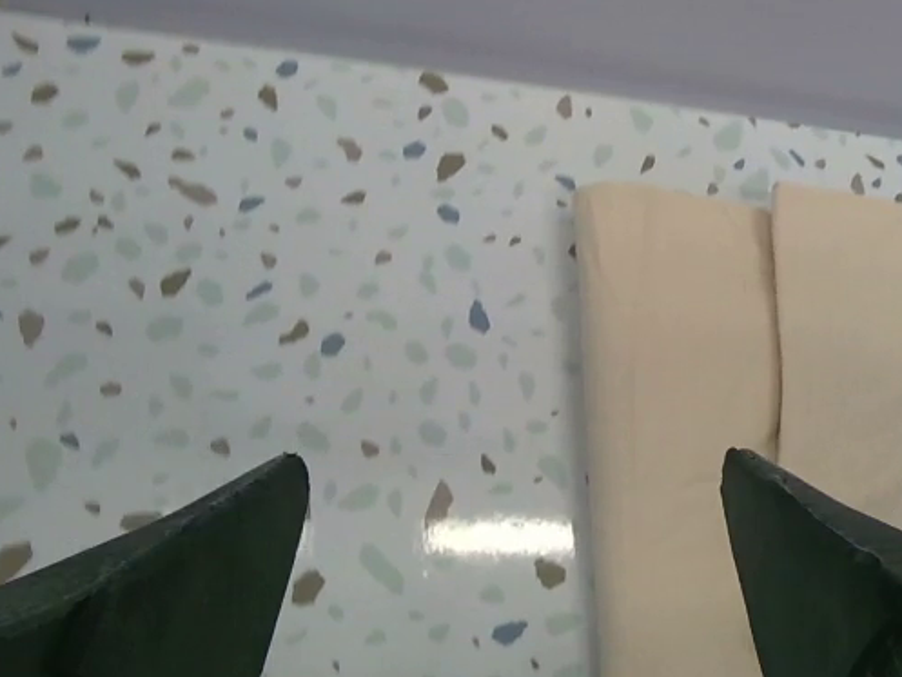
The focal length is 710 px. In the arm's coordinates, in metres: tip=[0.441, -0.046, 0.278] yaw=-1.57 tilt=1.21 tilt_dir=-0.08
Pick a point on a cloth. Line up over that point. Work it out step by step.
Cloth: at (694, 282)
Spot straight below the gripper: (426, 552)
Error right in the image ≈ 0.154 m
Error up in the image ≈ 0.164 m
Image right, in the arm's axes = (cos(yaw), sin(yaw)) = (cos(-1.57), sin(-1.57)) = (0.001, -1.000)
Image up, in the arm's axes = (-sin(yaw), cos(yaw)) = (1.000, 0.001)
Move = error right × image right + error up × image up = 0.154 × (0.001, -1.000) + 0.164 × (1.000, 0.001) = (0.164, -0.154) m
Goal = tip + move = (0.441, -0.046) + (0.164, -0.154) = (0.605, -0.200) m
Length of the move = √(0.164² + (-0.154)²) = 0.225 m
Already lined up (within 0.02 m)? 0.225 ≥ 0.02, so no
